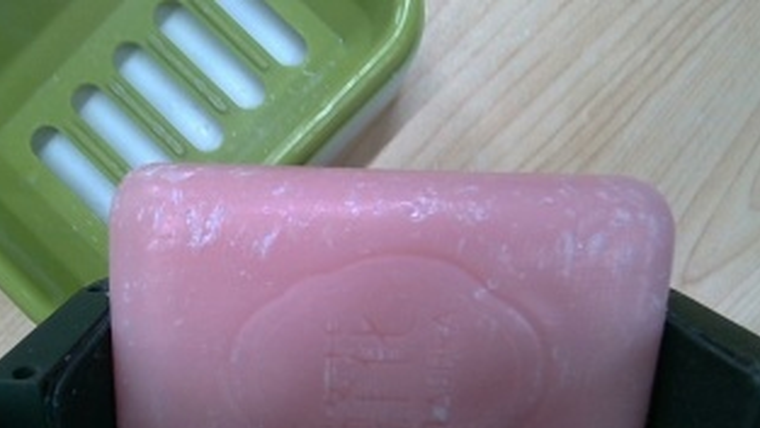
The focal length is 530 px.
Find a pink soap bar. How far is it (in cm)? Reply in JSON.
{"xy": [387, 327], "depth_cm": 6.8}
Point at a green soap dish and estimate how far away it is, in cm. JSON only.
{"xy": [40, 93], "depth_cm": 14.9}
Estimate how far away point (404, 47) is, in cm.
12.7
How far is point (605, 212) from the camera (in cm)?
6.7
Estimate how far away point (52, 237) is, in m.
0.145
